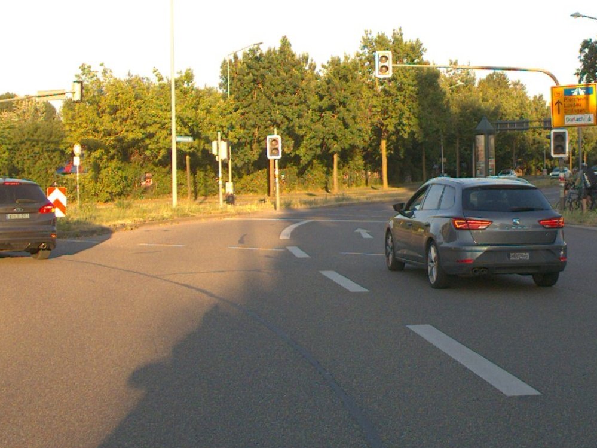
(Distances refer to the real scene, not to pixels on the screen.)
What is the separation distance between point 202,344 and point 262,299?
9.82 feet

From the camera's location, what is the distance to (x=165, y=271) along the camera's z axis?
15426 mm

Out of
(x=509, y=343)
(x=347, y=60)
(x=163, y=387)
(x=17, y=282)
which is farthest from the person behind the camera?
(x=347, y=60)

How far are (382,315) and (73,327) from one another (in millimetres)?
3111

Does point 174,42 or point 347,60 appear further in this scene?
point 347,60

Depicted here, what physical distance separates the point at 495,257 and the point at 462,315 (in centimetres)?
153

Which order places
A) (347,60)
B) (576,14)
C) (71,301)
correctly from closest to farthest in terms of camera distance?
(71,301), (576,14), (347,60)

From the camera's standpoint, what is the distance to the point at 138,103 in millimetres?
60726

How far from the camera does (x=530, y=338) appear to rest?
8696 mm

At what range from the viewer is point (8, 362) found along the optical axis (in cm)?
809

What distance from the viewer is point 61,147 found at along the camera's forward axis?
198 feet

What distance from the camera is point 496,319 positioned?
9896 mm

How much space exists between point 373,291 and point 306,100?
61.5m

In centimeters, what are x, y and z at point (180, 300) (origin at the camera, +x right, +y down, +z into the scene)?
(-141, 87, 1181)

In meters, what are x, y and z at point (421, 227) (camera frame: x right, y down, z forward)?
(1.73, 0.05, 13.61)

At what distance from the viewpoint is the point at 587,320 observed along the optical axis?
31.8ft

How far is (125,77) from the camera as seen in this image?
64415 millimetres

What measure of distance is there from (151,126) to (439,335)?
53430 mm

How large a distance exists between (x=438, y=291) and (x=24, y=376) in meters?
6.06

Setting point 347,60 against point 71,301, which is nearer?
point 71,301

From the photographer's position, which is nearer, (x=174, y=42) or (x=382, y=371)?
(x=382, y=371)

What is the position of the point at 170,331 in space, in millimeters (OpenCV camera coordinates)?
(-1207, 963, 9379)

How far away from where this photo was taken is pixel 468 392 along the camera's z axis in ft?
21.5
